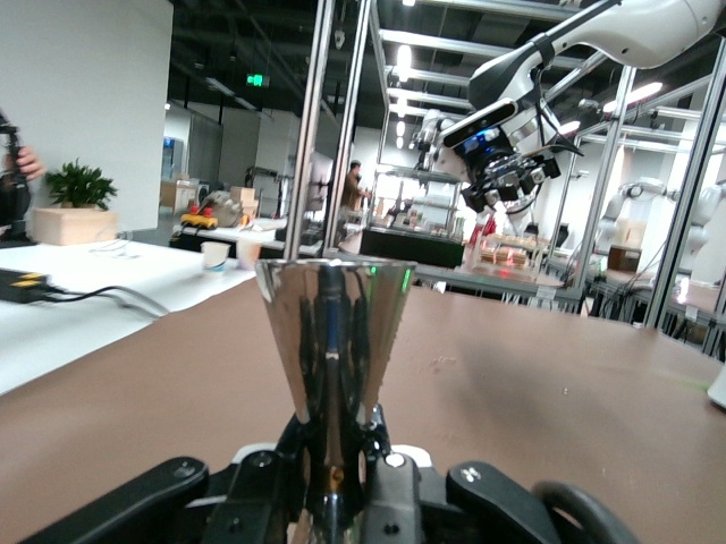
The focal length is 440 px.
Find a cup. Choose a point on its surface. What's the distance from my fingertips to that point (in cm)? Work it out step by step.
Where the fingertips would meet: pixel (338, 442), depth ≈ 16.4 cm
Cup: pixel (216, 252), depth ≈ 114.5 cm
Forward = object depth − fingertip depth = 114.5 − 16.4 = 98.1 cm
Right of the fingertips ≈ -38.2 cm
Down from the fingertips ≈ -12.7 cm
Total distance = √(forward² + right² + down²) = √(98.1² + (-38.2)² + (-12.7)²) = 106.0 cm
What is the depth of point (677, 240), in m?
1.309
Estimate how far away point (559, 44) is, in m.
0.690
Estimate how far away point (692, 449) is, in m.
0.567
